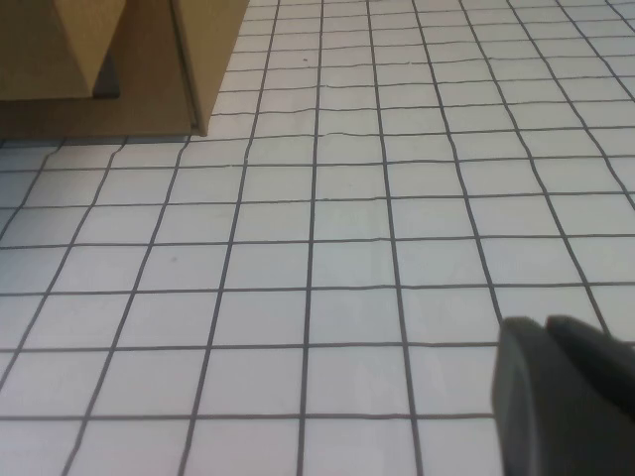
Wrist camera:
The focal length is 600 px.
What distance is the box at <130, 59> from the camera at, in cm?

41.4 cm.

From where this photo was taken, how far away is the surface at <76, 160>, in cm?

43.9 cm.

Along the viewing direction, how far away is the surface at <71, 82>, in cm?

28.0 cm.

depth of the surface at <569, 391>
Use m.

0.082 m.

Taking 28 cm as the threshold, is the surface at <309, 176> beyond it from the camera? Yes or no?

Yes.

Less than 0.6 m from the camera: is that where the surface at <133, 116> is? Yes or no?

Yes.

